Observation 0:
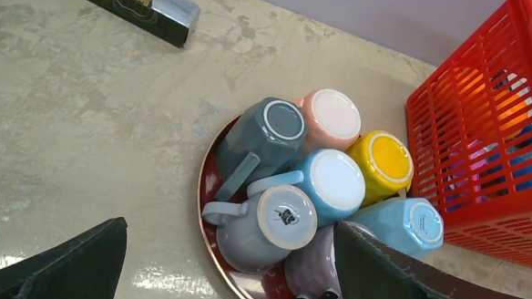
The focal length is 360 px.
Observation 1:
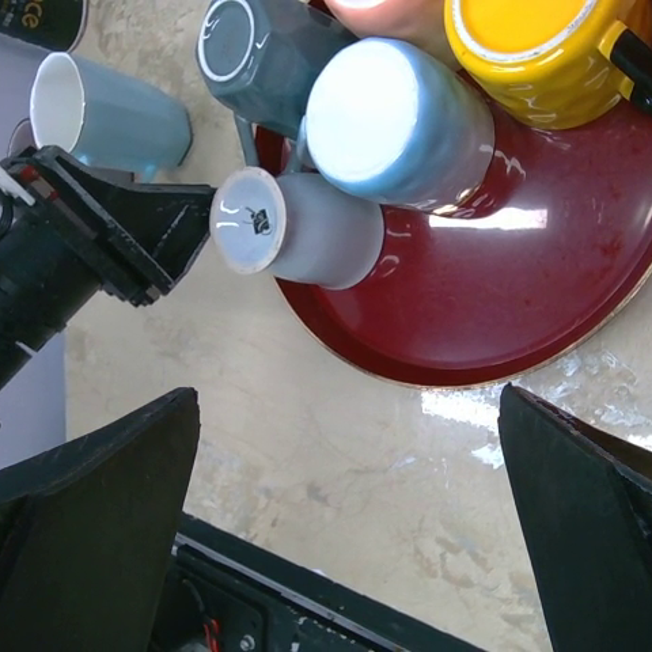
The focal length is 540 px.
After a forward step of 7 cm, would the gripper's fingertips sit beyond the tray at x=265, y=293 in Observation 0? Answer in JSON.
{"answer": false}
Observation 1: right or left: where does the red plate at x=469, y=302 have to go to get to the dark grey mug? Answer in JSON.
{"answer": "left"}
